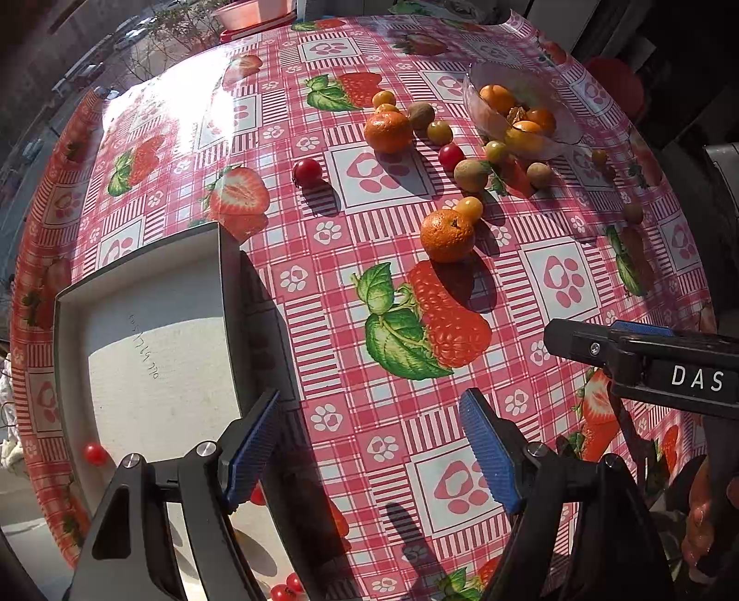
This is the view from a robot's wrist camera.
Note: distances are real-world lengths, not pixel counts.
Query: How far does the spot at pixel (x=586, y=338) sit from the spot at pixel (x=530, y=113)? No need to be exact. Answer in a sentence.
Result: Measured in 3D, the distance from the spot at pixel (x=530, y=113) to the spot at pixel (x=586, y=338) is 0.25 metres.
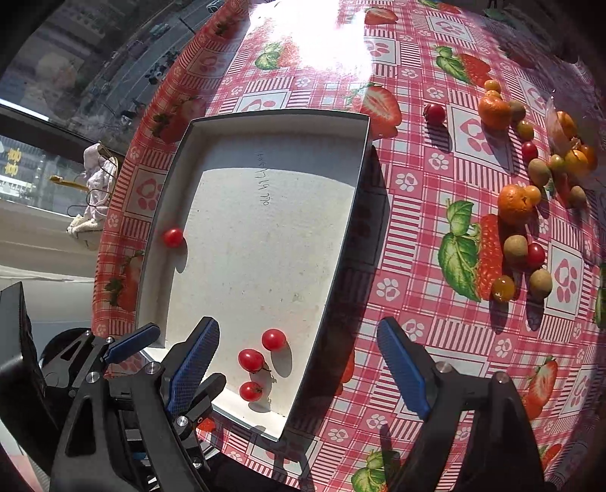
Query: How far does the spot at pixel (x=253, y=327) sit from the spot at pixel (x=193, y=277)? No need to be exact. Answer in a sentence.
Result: Measured in 3D, the distance from the spot at pixel (x=193, y=277) to the spot at pixel (x=253, y=327) is 0.09 metres.
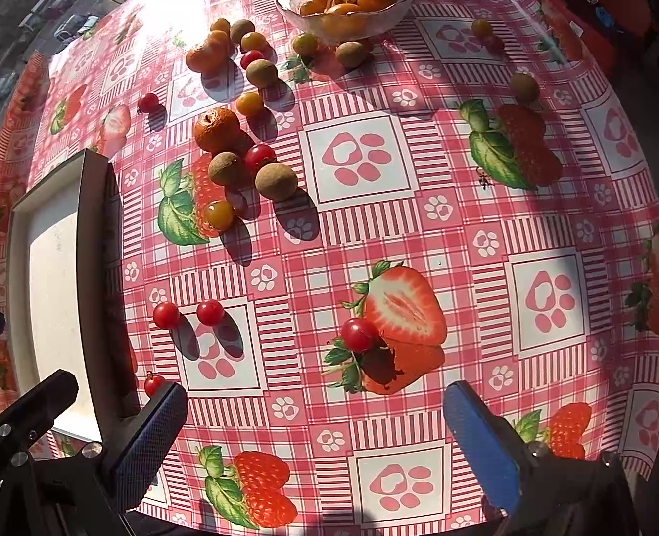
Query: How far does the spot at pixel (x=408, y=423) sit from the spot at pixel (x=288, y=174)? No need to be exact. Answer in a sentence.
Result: Measured in 3D, the distance from the spot at pixel (x=288, y=174) to the spot at pixel (x=408, y=423) is 0.19 metres.
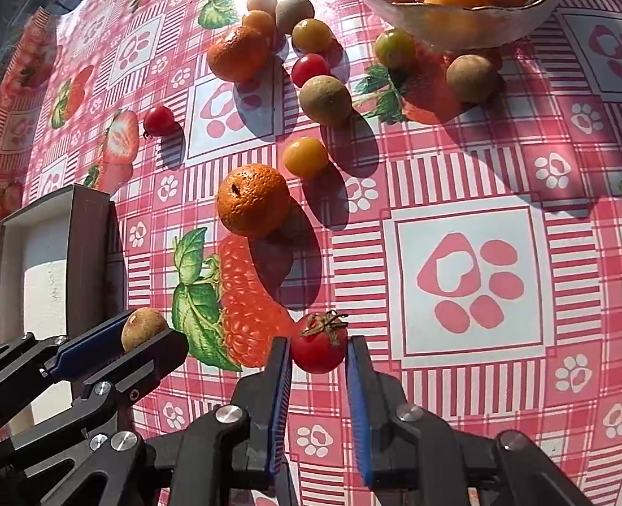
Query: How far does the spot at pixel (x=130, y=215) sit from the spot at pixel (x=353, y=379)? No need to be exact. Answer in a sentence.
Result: Measured in 3D, the distance from the spot at pixel (x=353, y=379) to the spot at pixel (x=130, y=215) is 0.20 metres.
